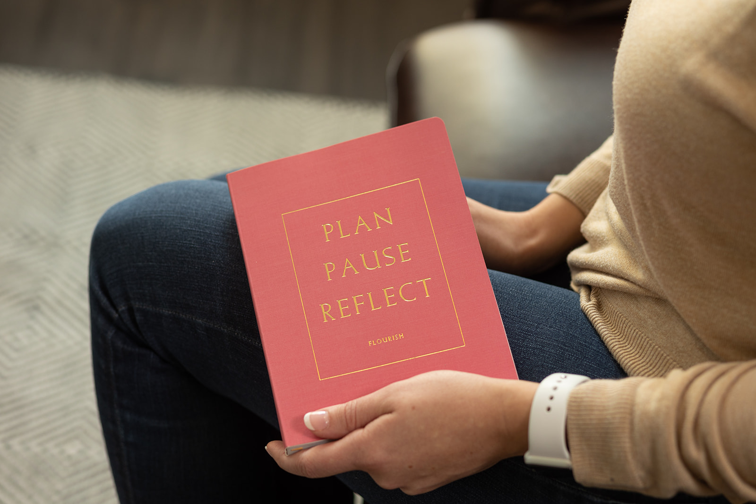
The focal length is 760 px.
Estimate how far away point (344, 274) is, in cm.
55.7
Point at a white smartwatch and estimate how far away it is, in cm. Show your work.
Location: (551, 421)
Endpoints: (544, 465), (559, 372)
Apparent size = √((559 − 544)² + (465 − 372)²) = 94 px
Physical size ≈ 6.2 cm
Depth = focal length × physical size / apparent size = 760 × 6.2 / 94 = 50.1 cm
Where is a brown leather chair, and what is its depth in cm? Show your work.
Location: (512, 92)
Endpoints: (389, 88), (609, 94)
Apparent size = √((609 − 389)² + (94 − 88)²) = 220 px
Physical size ≈ 25.6 cm
Depth = focal length × physical size / apparent size = 760 × 25.6 / 220 = 88.4 cm
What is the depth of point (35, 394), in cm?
102.3
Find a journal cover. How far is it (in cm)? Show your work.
Location: (364, 269)
Endpoints: (361, 138), (368, 392)
Apparent size = √((368 − 361)² + (392 − 138)²) = 254 px
Physical size ≈ 18.7 cm
Depth = focal length × physical size / apparent size = 760 × 18.7 / 254 = 56.0 cm
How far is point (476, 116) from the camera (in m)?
0.866
